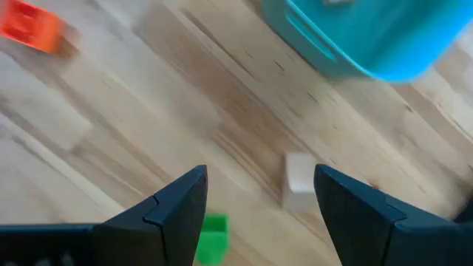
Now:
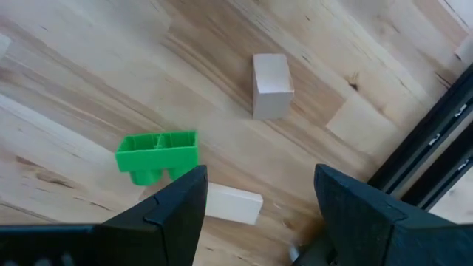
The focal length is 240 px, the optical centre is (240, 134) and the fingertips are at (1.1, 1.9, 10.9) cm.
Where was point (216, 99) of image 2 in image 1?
[250, 188]
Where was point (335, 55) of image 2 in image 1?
[359, 159]
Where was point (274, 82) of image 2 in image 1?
[302, 179]
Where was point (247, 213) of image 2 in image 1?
out of view
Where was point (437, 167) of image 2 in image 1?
out of view
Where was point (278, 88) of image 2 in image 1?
[307, 187]
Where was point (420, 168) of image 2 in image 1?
out of view
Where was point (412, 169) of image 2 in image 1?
out of view
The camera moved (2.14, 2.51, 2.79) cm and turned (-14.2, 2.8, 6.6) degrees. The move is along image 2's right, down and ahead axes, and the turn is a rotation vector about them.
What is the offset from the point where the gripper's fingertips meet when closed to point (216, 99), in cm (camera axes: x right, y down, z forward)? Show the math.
Same point in image 1: (250, 188)
Lens distortion: small
Corrected for the turn = (250, 188) rotated by (14.2, -2.8, -6.6) degrees = (241, 127)
Parallax in y = 127 − 99 = 28 px
Pixels from centre = 127 − 134 = -7 px
Depth = (focal length × move down − pixels from centre × move ahead) ÷ parallax = (240 × 2.51 − (-7) × 2.79) ÷ 28 = (602.4 − (-19.53)) ÷ 28 = 621.93 ÷ 28 = 22.2 cm
Right of the camera = (x − centre x) × depth ÷ focal length = (216 − 240) × 22.2 ÷ 240 = -2.2 cm
Down from the camera = (y − centre y) × depth ÷ focal length = (99 − 134) × 22.2 ÷ 240 = -3.2 cm
From the fingertips = (right, down, depth) − fingertips = (-2.2, -3.2, 22.2) − (1.1, 1.9, 10.9) = (-3.3, -5.1, 11.3) cm
Between the fingers? no
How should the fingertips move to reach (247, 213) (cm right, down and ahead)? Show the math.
Same point in image 1: out of view, so can't triangulate
Depth ≈ 23.9 cm
Right of the camera = (x − centre x) × depth ÷ focal length = (247 − 240) × 23.9 ÷ 240 = 0.7 cm
Down from the camera = (y − centre y) × depth ÷ focal length = (213 − 134) × 23.9 ÷ 240 = 7.9 cm
From the fingertips = (right, down, depth) − fingertips = (0.7, 7.9, 23.9) − (1.1, 1.9, 10.9) = (-0.4, 6.0, 13.0) cm
Between the fingers? no
